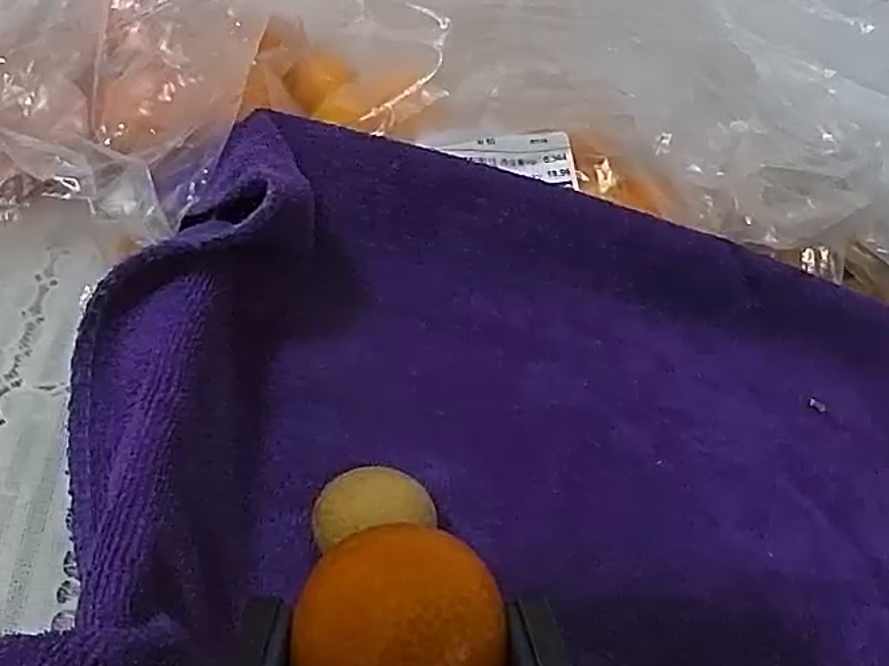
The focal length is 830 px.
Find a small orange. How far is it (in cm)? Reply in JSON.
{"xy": [398, 621], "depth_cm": 10.3}
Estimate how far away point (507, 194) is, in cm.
25.5
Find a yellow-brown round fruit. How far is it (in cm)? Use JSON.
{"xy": [377, 495], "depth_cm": 16.2}
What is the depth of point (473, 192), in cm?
25.3
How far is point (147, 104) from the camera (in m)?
0.223
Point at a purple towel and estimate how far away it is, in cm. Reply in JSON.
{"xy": [740, 471], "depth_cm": 23.6}
